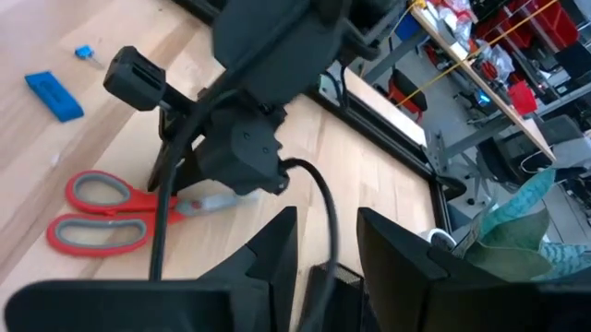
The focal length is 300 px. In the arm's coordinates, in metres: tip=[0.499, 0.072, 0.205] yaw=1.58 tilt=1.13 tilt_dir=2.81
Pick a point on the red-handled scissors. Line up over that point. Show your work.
Red-handled scissors: at (138, 203)
Going straight down, the gripper lands at: (166, 316)
Error right in the picture ≈ -0.050 m
Error up in the picture ≈ 0.084 m
Picture right, in the arm's axes = (cos(yaw), sin(yaw)) = (cos(1.58), sin(1.58)) = (-0.009, 1.000)
Picture up, in the arm's axes = (-sin(yaw), cos(yaw)) = (-1.000, -0.009)
Move = error right × picture right + error up × picture up = -0.050 × (-0.009, 1.000) + 0.084 × (-1.000, -0.009) = (-0.084, -0.051) m
Goal = tip + move = (0.499, 0.072) + (-0.084, -0.051) = (0.415, 0.021) m
Distance to move = √((-0.084)² + (-0.051)²) = 0.098 m
Lined up to begin with (within 0.02 m)? 0.098 ≥ 0.02, so no
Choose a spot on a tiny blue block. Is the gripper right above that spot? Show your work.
Tiny blue block: at (43, 83)
Going straight down, the gripper lands at: (166, 316)
Error right in the picture ≈ -0.158 m
Error up in the picture ≈ 0.168 m
Picture right, in the arm's axes = (cos(yaw), sin(yaw)) = (cos(1.58), sin(1.58)) = (-0.009, 1.000)
Picture up, in the arm's axes = (-sin(yaw), cos(yaw)) = (-1.000, -0.009)
Move = error right × picture right + error up × picture up = -0.158 × (-0.009, 1.000) + 0.168 × (-1.000, -0.009) = (-0.167, -0.160) m
Goal = tip + move = (0.499, 0.072) + (-0.167, -0.160) = (0.332, -0.088) m
Distance to move = √((-0.167)² + (-0.160)²) = 0.231 m
Lined up (within 0.02 m)? 0.231 ≥ 0.02, so no
